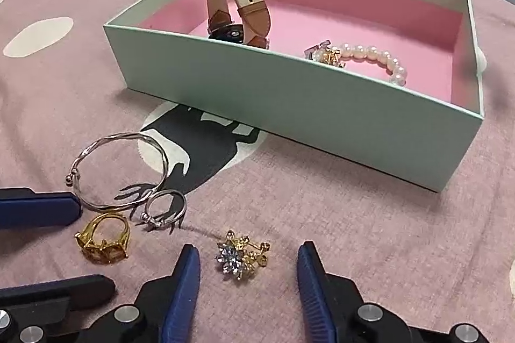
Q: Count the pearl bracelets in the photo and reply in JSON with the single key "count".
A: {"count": 1}
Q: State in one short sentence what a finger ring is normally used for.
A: It is worn on a finger as jewelry.
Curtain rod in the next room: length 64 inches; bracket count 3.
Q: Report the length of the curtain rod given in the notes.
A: 64 inches
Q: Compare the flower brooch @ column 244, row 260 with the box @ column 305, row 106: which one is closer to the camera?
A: The flower brooch
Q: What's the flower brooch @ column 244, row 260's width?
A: 1.9 cm
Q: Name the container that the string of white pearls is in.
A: The pale green box with a pink interior
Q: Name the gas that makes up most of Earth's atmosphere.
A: Nitrogen
